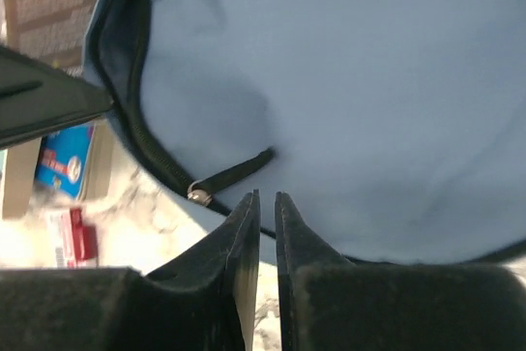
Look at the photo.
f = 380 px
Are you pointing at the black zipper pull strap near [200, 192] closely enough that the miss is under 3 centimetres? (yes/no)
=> no
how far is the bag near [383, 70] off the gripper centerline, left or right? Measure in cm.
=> It comes to 7.0 centimetres to the right.
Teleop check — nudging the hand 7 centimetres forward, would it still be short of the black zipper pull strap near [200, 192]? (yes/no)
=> no
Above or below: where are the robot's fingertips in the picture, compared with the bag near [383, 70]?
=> In the picture, the robot's fingertips are below the bag near [383, 70].
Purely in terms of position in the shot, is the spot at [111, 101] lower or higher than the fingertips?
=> The spot at [111, 101] is higher in the shot.
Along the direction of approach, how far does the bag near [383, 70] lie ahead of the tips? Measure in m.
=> Looks like 0.111 metres.
